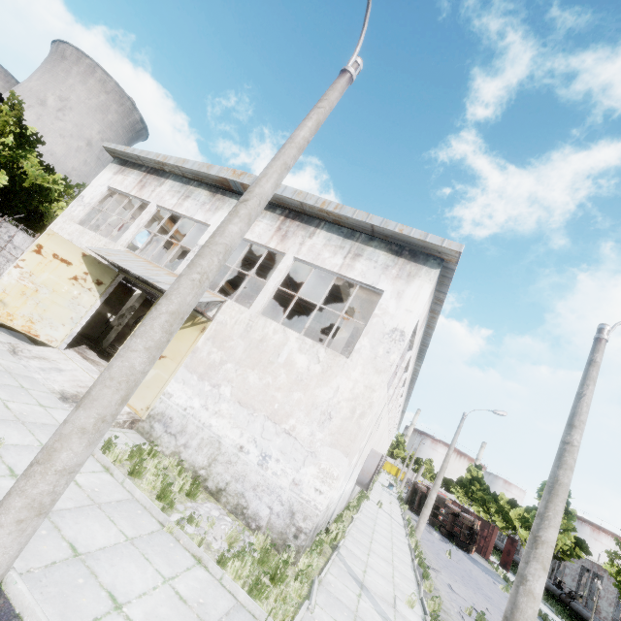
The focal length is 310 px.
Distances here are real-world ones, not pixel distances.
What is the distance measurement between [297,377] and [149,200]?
39.4ft

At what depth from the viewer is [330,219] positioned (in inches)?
479

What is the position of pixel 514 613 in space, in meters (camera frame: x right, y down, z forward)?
(3.98, 5.91, 6.05)

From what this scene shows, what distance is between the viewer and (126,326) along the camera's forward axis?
22188mm

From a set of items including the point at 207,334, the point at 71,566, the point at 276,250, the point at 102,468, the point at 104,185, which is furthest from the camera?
the point at 104,185

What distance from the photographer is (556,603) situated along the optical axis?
26.6 m

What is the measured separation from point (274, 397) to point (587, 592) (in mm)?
40690

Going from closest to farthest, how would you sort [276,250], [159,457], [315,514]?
[315,514]
[159,457]
[276,250]

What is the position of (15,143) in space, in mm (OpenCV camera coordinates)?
(-17723, -10040, 18625)

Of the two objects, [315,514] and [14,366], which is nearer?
[315,514]

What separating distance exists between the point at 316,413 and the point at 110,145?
1842 centimetres

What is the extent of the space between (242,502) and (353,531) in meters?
7.76

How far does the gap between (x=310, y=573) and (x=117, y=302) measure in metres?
19.9

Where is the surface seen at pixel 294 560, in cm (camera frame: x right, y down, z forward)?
(-39, 614, 763)

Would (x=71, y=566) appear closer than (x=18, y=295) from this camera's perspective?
Yes

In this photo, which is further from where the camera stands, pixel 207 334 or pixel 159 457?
pixel 207 334

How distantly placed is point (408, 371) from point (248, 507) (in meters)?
11.6

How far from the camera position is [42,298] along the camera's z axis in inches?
482

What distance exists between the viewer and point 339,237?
11797 mm

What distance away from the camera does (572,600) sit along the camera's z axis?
2548 cm

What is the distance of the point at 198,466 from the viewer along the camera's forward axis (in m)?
9.37

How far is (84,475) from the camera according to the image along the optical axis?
6457 mm

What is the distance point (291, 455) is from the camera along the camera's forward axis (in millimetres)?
8906
